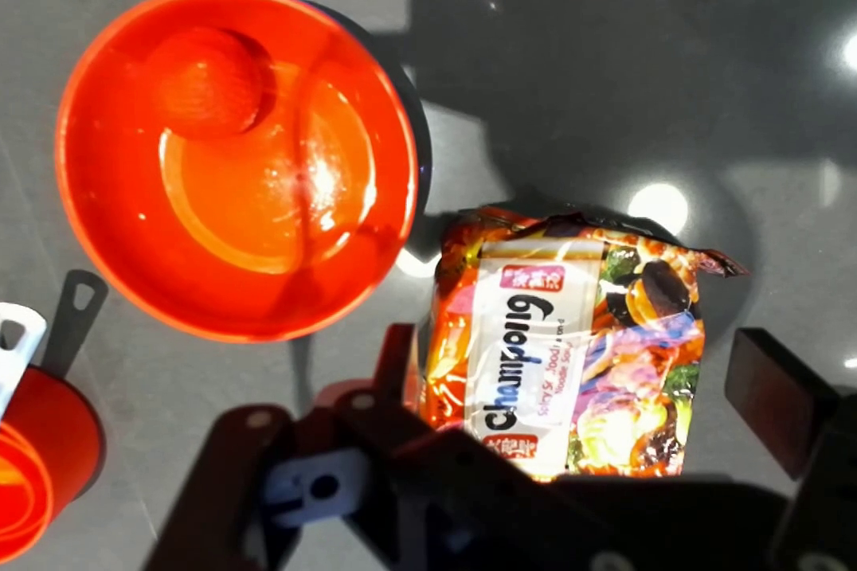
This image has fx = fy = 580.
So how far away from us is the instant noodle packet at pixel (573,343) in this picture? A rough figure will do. Roughly 27 cm.
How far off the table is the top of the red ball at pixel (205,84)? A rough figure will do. It reaches 5 cm.
